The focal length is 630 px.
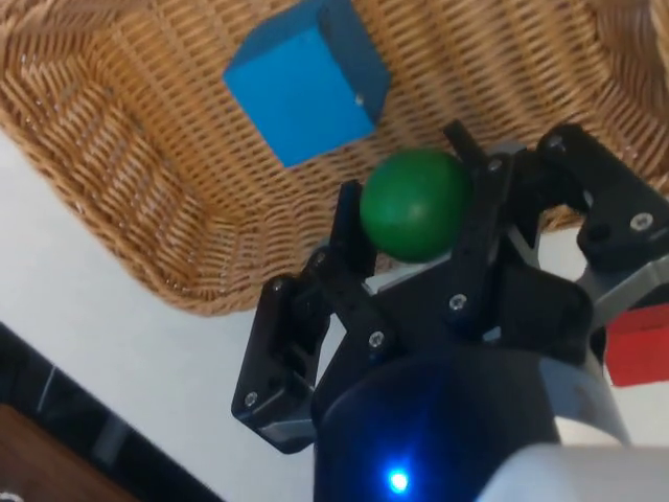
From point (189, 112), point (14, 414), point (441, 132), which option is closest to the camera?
point (441, 132)

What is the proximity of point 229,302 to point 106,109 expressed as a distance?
4.99 inches

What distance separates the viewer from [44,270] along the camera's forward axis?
488mm

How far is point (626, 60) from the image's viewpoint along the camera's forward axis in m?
0.27

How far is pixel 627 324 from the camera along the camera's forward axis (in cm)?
35.9

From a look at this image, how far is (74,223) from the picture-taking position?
447 mm

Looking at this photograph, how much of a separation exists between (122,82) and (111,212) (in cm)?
7.2

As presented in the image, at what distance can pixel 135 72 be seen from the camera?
13.50 inches

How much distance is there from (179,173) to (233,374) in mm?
217

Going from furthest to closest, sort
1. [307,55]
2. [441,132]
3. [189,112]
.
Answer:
[189,112], [441,132], [307,55]

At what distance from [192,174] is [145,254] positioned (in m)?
0.06

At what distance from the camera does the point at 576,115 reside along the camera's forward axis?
0.31 meters

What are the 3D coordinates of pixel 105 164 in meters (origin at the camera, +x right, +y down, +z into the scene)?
(-0.128, -0.054, 0.352)

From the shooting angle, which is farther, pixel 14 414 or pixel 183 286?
pixel 14 414

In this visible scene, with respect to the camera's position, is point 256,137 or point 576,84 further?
point 256,137

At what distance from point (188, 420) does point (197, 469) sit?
0.304ft

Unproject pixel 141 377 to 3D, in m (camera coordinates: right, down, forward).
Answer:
(-0.173, 0.102, 0.567)

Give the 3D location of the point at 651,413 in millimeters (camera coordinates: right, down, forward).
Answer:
(234, 113, 477)

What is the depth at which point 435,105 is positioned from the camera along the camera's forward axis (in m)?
0.32

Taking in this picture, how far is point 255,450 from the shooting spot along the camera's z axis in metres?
0.62

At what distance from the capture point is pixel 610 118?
29.9cm

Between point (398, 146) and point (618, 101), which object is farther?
point (398, 146)

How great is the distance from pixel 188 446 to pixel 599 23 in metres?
0.53
